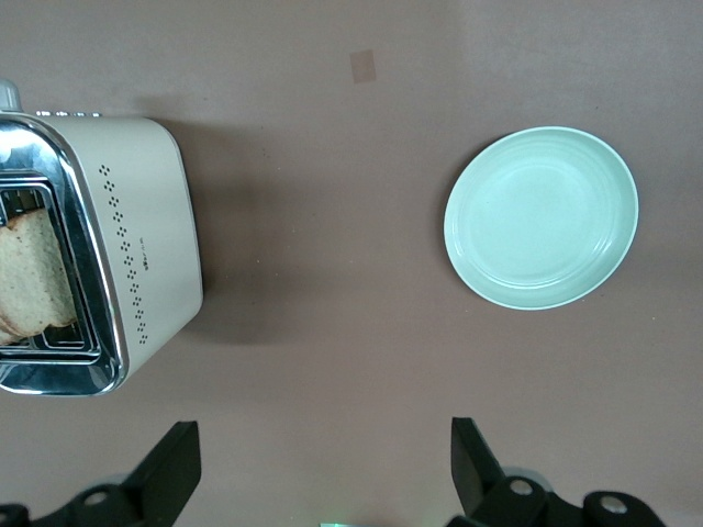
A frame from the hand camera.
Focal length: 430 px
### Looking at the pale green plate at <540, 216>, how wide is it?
198 mm.

